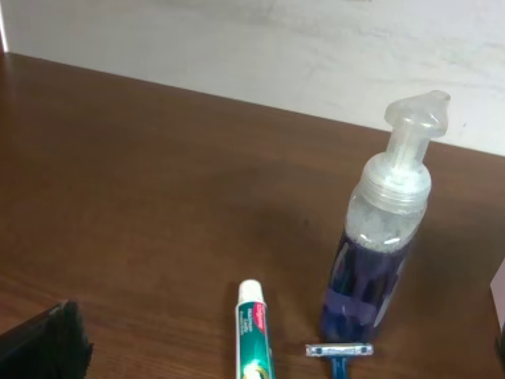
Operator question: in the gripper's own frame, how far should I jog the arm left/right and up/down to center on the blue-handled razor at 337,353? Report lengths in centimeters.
right 2.7; down 16.3
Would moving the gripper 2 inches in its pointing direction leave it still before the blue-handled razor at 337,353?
yes
